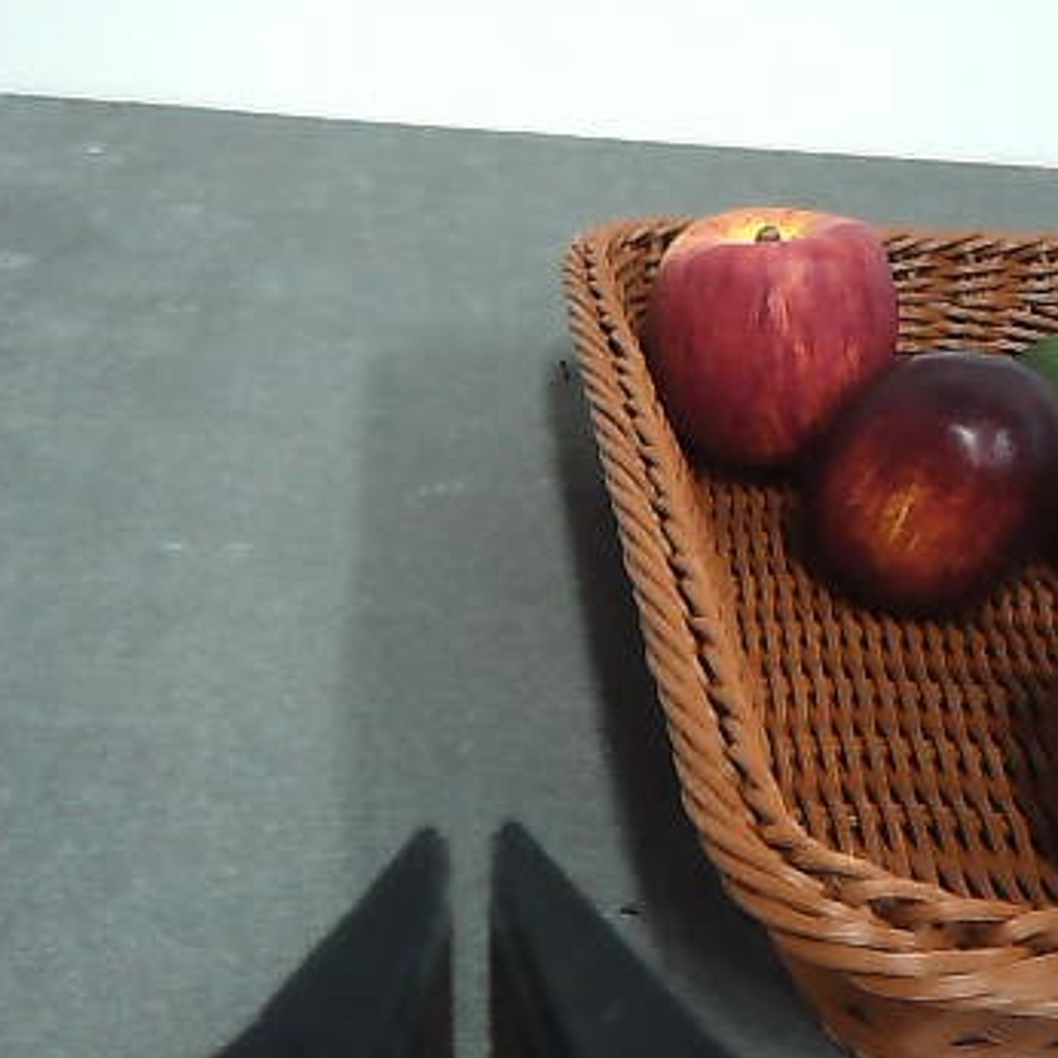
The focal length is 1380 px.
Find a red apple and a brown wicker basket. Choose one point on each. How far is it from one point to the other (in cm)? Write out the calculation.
Red apple: at (772, 310), depth ≈ 36.4 cm
Brown wicker basket: at (854, 747), depth ≈ 30.5 cm
Offset in the image plane ≈ 10.6 cm
Depth offset = 36.4 - 30.5 = 5.9 cm
Distance = sqrt(offset in the image plane^2 + depth offset^2) = sqrt(10.6^2 + 5.9^2) = 12.1 cm
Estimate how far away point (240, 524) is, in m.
0.380
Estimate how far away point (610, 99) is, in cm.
70.3
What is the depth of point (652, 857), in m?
0.284
